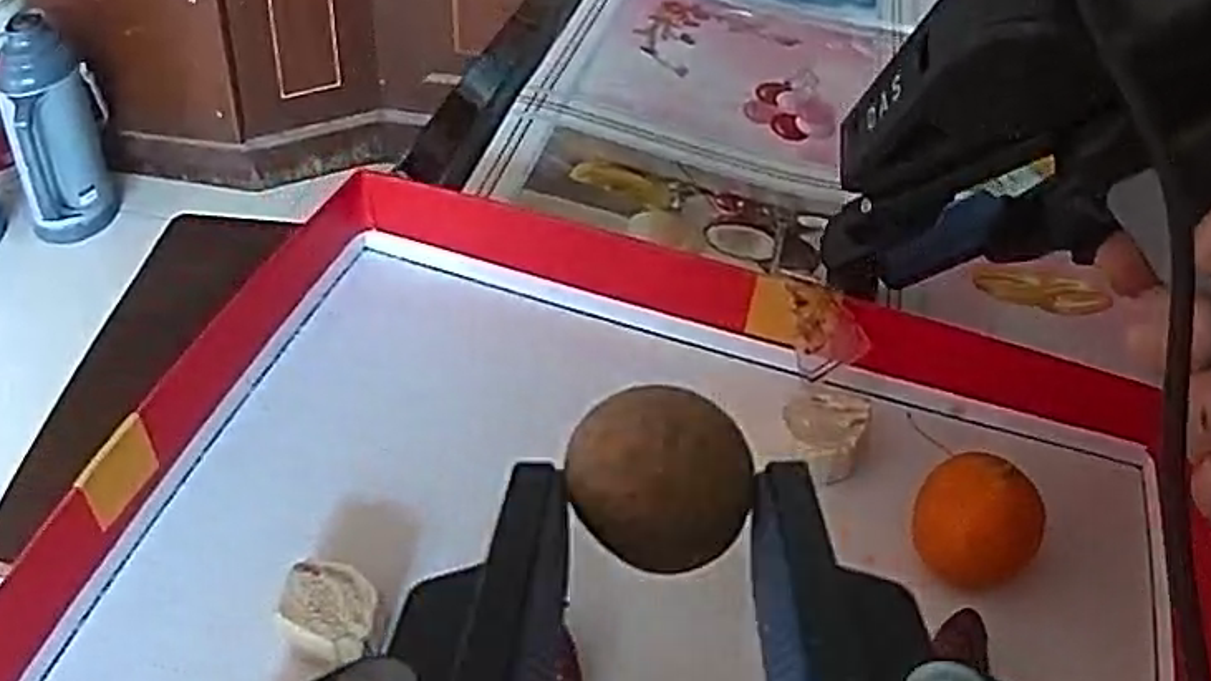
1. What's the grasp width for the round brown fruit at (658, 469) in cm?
2.2 cm
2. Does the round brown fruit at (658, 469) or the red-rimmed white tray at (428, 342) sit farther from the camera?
the red-rimmed white tray
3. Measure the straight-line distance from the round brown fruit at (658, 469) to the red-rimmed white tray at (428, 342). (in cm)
18.2 cm
